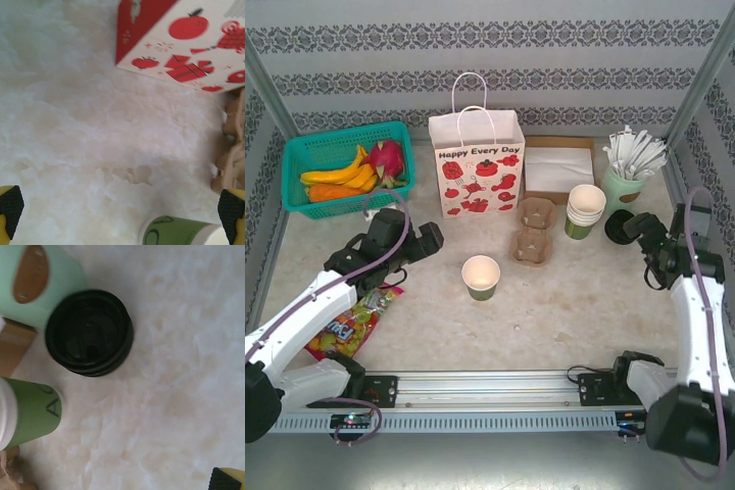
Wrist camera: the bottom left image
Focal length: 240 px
What left-right and up-down translation of the end effector aligns it with the black lids @ x=90, y=333, leaving depth alone? Tell me briefly.
Move the gripper 0.2 inches to the left and 0.7 inches up.
How far must the end effector move forward until its tips are level with the black lids @ x=90, y=333? Tell me briefly.
7.6 inches along the approach axis.
